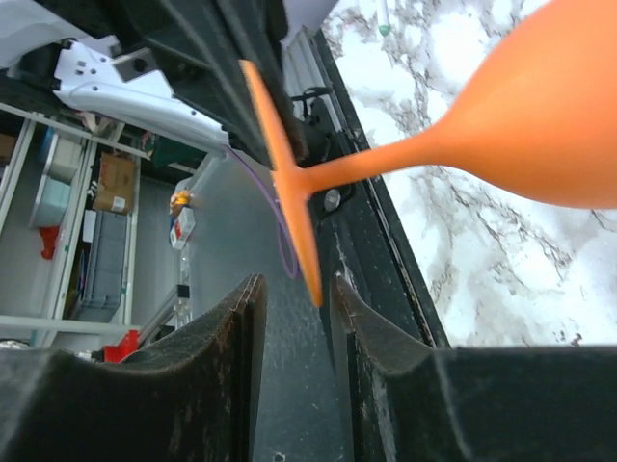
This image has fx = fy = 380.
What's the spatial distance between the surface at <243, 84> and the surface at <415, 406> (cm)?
10 cm
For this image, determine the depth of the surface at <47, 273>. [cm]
215 cm
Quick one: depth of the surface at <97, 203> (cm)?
219 cm
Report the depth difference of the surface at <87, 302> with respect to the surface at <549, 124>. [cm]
180 cm
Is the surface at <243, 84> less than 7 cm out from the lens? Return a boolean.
false
